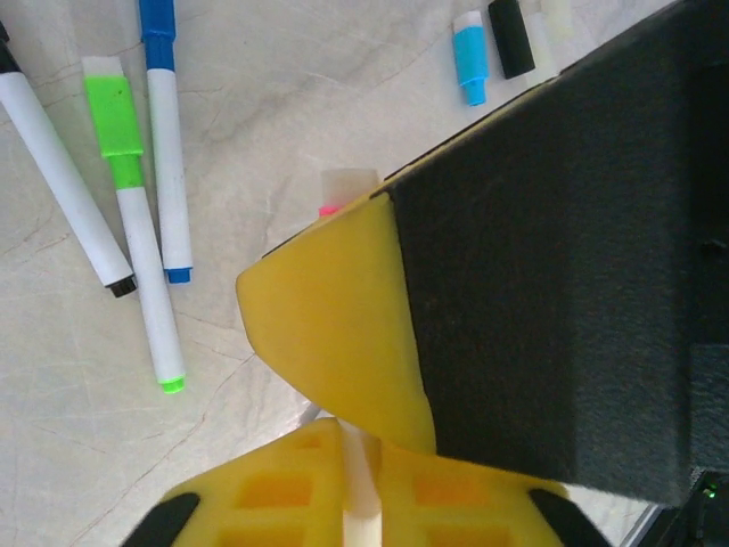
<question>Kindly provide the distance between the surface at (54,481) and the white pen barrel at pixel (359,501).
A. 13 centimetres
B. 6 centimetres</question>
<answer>A</answer>
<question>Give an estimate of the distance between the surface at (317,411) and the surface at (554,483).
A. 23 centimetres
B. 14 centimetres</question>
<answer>B</answer>
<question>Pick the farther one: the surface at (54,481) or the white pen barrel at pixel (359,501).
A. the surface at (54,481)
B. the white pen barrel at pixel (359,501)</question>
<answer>A</answer>
